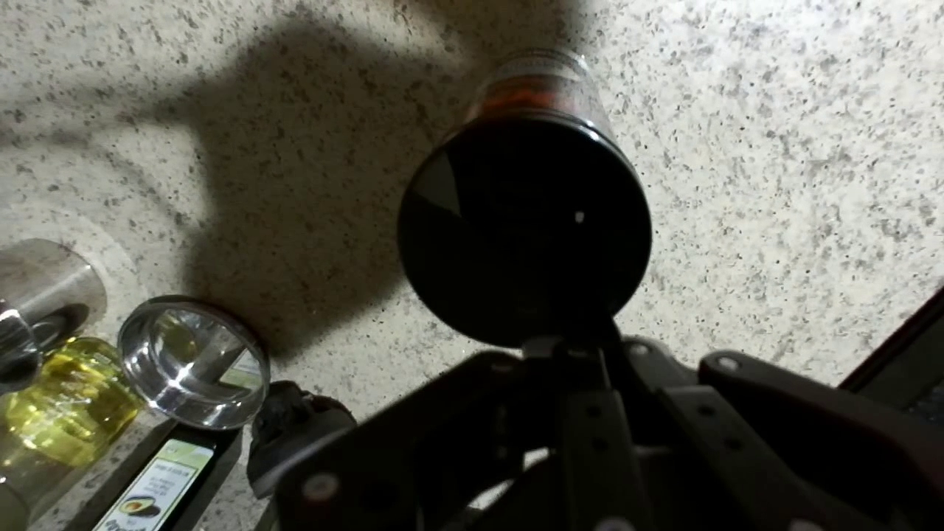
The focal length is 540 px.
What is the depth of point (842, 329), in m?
0.40
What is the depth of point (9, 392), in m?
0.42
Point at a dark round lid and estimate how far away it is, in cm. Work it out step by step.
Location: (526, 227)
Endpoints: (403, 266), (640, 186)
Size in pixels = √((640 − 403)² + (266 − 186)²) = 250 px
Real size ≈ 7.8 cm
Depth = focal length × real size / size in pixels = 540 × 7.8 / 250 = 16.8 cm
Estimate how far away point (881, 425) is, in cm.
9.9
